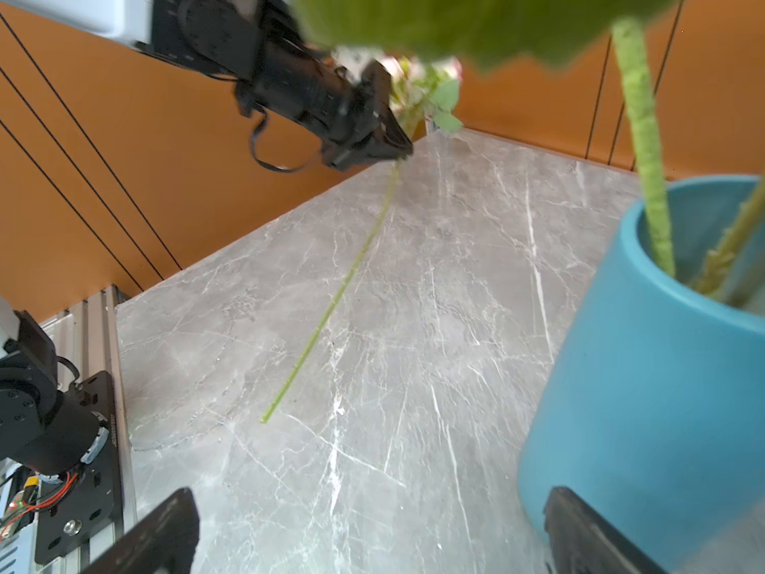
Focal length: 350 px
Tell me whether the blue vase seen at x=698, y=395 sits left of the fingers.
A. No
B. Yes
A
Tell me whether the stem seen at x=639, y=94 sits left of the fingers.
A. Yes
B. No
B
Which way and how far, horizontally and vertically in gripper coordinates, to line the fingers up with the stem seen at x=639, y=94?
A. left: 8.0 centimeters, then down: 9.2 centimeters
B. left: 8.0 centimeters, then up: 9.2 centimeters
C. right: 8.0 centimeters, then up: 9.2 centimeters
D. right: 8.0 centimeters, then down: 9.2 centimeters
C
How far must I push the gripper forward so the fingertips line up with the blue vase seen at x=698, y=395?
1.8 centimeters
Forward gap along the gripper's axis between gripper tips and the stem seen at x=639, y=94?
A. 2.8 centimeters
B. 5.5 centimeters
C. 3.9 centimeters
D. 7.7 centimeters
B
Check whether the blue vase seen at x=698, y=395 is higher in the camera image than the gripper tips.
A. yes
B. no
A
